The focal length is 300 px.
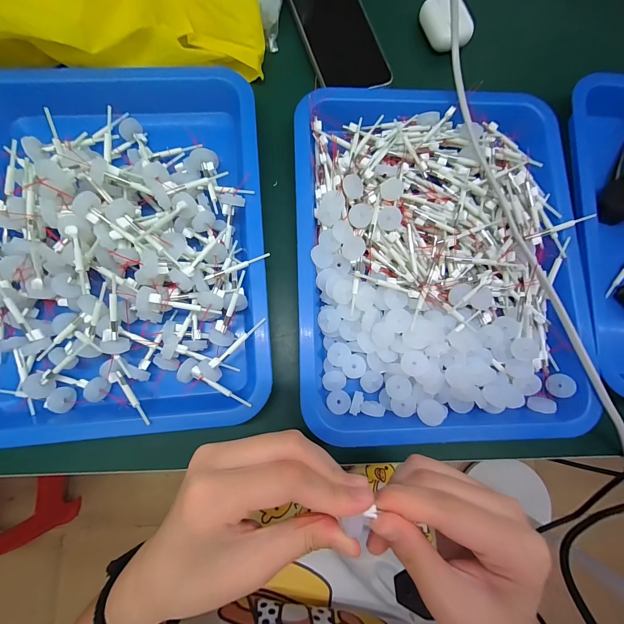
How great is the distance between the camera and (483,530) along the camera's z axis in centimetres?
14.6

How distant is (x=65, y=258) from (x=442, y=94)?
1.217ft

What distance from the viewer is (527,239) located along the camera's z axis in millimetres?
279

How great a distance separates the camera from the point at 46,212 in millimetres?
222

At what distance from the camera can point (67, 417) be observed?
0.815 ft

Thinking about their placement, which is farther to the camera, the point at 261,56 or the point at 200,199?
the point at 261,56

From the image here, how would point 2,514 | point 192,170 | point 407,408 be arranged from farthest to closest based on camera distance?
point 2,514 > point 192,170 > point 407,408

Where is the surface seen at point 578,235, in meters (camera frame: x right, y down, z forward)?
(0.248, -0.071, 0.285)

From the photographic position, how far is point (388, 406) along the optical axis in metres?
0.262

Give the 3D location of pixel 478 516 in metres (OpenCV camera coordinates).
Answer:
(0.084, 0.104, 0.150)

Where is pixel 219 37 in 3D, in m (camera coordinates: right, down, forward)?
(-0.093, -0.274, 0.303)

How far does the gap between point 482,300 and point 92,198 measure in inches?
13.29

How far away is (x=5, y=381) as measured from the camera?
0.260 m

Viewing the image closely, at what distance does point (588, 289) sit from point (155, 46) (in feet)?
1.551

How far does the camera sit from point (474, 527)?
0.146m

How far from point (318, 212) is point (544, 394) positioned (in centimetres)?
26.7

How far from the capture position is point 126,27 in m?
0.274

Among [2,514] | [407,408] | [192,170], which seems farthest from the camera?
[2,514]

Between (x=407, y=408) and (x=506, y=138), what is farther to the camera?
(x=506, y=138)

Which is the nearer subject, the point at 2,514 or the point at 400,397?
the point at 400,397

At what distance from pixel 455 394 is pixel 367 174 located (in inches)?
8.45

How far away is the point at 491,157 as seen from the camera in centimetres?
29.7

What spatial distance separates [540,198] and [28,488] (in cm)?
147.7
